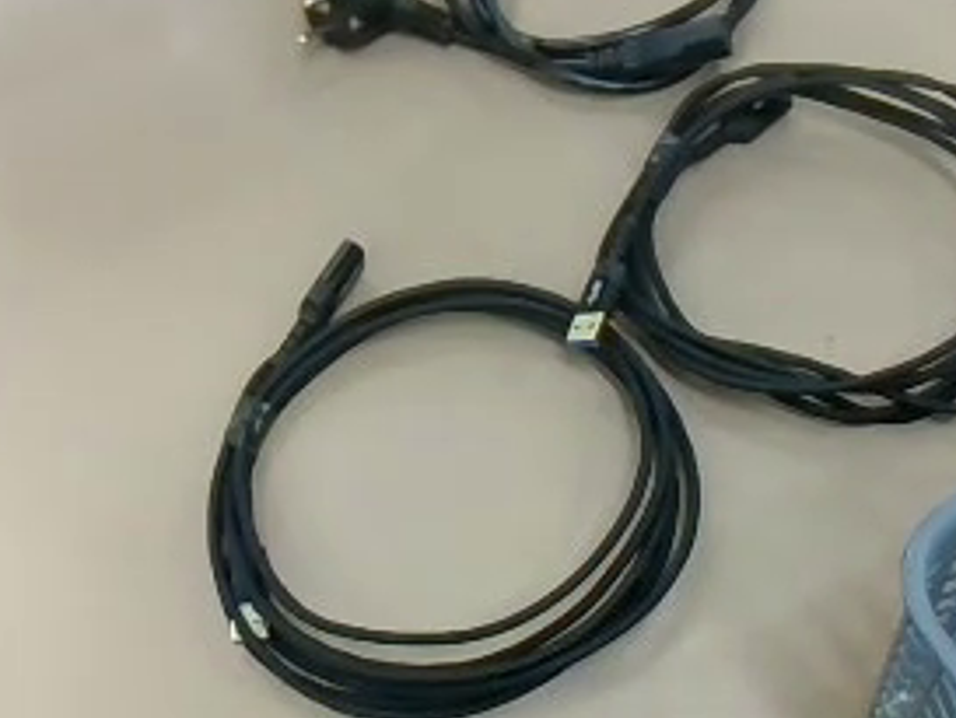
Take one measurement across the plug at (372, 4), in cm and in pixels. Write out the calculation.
Physical size ≈ 5.5 cm
Edge pixels: (303, 10), (425, 1)
Size in the image = √((425 - 303)² + (10 - 1)²) = 122 px
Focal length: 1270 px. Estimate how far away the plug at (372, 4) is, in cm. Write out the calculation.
Depth = focal length × physical size / size in the image = 1270 × 5.5 / 122 = 57.3 cm
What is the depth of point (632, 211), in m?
0.47
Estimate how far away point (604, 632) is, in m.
0.40
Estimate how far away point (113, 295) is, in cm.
49.6
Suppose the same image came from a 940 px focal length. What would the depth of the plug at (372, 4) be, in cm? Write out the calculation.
Depth = focal length × physical size / size in the image = 940 × 5.5 / 122 = 42.4 cm
